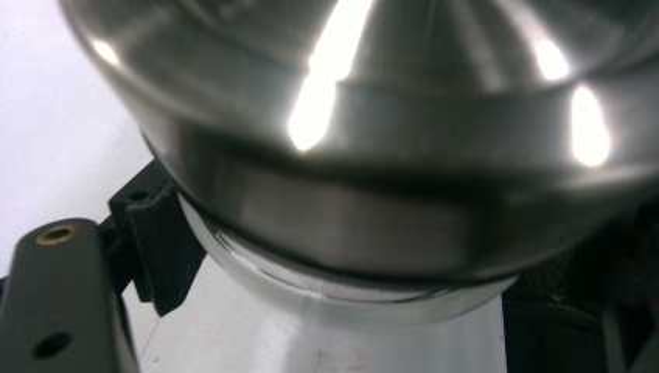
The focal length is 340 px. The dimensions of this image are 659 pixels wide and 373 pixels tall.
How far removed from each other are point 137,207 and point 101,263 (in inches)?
0.53

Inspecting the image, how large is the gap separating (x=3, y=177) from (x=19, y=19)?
186 millimetres

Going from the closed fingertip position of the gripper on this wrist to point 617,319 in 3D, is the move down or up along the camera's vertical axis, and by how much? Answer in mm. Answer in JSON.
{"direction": "down", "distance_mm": 29}

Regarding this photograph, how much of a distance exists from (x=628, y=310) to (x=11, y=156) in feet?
1.084

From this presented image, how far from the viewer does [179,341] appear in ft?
0.605

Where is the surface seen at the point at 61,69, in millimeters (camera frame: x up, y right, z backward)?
(100, -228, -284)

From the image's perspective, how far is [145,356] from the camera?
0.585 feet

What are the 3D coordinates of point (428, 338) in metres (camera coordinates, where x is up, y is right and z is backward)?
(-0.090, 0.059, -0.200)

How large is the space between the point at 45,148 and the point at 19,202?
0.045 m

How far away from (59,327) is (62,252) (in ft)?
0.062

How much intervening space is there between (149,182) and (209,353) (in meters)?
0.140

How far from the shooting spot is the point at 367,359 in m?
0.190

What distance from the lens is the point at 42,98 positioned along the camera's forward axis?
265mm

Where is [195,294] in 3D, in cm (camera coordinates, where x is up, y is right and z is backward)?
(-6.3, -7.9, -19.8)

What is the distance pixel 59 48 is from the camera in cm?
29.7

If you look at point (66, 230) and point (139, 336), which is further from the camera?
point (139, 336)

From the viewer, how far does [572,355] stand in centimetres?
19.8

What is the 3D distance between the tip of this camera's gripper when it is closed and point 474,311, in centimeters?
15.9

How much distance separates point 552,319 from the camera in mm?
208

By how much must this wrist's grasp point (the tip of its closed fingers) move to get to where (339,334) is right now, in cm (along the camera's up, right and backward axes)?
(-9.1, 0.1, -8.8)

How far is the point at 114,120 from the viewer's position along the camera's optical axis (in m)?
0.261

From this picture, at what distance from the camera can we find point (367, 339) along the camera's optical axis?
0.196 meters

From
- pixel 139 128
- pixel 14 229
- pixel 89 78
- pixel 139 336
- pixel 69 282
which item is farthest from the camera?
pixel 89 78

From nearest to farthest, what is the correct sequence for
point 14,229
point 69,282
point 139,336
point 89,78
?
point 69,282 → point 139,336 → point 14,229 → point 89,78

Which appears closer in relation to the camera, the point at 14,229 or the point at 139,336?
the point at 139,336

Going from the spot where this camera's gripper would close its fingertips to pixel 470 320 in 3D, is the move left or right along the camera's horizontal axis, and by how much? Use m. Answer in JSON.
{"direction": "right", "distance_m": 0.082}

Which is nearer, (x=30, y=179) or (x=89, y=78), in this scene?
(x=30, y=179)
